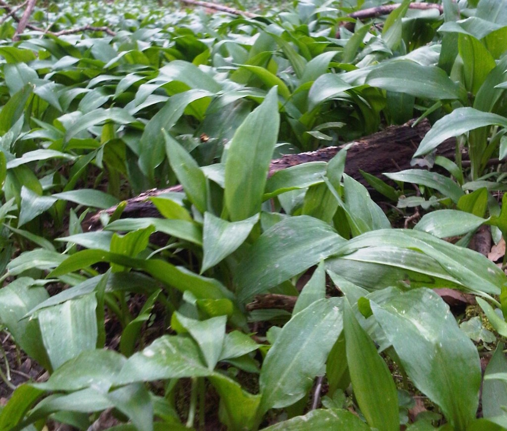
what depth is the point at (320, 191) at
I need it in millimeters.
It's 719 millimeters away.
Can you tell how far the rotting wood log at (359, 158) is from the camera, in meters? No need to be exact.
I'd say 0.90 meters.
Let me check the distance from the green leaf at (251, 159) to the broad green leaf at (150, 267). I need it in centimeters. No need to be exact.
That's roughly 17 centimeters.
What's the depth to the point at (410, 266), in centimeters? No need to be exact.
Roughly 61 centimeters.
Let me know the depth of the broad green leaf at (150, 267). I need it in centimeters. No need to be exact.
63 centimeters.
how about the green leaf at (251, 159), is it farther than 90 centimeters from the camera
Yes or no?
No
